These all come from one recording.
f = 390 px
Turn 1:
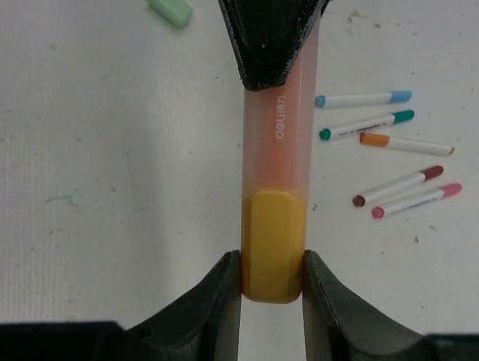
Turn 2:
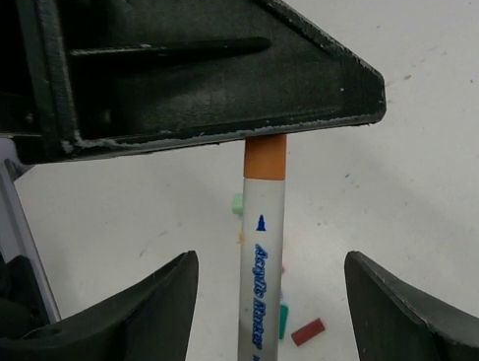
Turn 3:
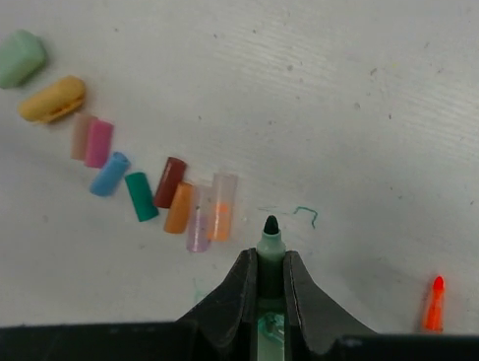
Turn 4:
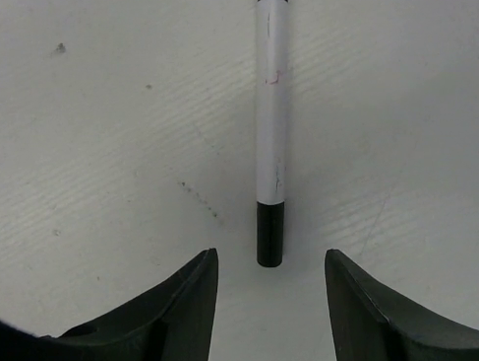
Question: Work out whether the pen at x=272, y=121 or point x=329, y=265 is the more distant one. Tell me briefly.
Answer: It would be the pen at x=272, y=121.

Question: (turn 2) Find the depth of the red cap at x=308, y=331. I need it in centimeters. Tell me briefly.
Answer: Around 34.0 cm.

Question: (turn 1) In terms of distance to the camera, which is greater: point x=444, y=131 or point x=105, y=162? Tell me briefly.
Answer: It would be point x=444, y=131.

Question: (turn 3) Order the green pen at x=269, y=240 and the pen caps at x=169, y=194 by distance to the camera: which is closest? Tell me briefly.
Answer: Going with the green pen.

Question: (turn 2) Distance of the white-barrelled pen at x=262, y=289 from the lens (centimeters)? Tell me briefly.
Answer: 11.4 cm, roughly.

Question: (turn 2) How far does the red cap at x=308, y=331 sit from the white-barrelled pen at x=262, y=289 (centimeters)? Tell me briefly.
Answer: 25.5 cm

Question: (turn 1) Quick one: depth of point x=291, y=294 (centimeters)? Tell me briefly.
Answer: The depth is 13.1 cm.

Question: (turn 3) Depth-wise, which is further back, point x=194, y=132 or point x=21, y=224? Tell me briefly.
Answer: Point x=21, y=224 is more distant.

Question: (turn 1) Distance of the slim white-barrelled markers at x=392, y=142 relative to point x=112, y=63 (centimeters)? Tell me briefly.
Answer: I get 29.4 cm.

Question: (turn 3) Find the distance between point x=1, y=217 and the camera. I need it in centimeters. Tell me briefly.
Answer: Its depth is about 31.3 cm.

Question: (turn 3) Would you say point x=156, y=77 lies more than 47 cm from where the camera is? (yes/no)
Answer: No

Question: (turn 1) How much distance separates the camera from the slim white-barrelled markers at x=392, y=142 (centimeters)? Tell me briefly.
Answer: Estimated at 41.5 cm.

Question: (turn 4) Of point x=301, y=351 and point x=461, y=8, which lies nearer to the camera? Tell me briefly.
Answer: That's point x=461, y=8.

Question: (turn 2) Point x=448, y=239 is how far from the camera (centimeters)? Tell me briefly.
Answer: I'd estimate 34.3 cm.

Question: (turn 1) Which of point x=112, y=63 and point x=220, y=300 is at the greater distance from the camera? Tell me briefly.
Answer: Probably point x=112, y=63.

